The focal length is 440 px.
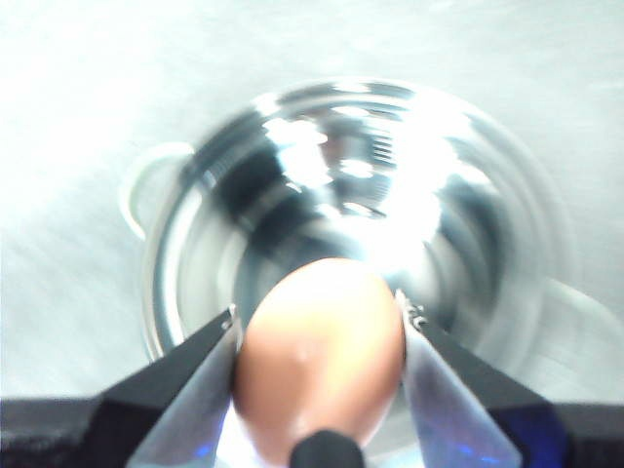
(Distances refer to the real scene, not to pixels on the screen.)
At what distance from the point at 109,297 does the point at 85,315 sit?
2.5 centimetres

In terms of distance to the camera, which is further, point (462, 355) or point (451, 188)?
point (451, 188)

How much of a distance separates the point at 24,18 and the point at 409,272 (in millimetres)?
556

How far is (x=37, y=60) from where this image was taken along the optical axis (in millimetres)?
508

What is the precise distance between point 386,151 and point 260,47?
254 millimetres

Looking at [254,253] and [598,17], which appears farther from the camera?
[598,17]

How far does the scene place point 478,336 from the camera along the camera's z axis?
27.6cm

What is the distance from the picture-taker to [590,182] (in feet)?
1.264

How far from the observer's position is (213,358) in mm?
106

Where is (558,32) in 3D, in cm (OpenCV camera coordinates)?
(23.6, -19.8, 43.7)

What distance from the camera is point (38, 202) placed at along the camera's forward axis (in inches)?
17.36

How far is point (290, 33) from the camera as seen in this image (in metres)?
0.479

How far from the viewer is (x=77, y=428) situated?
0.060m

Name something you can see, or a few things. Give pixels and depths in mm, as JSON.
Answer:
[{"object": "open steamer", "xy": [351, 194], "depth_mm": 354}]

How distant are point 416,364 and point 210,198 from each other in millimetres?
205

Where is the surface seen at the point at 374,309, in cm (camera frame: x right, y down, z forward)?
(1.5, 2.1, 11.8)

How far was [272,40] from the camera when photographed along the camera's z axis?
0.479m

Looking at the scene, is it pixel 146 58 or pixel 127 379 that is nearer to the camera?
pixel 127 379
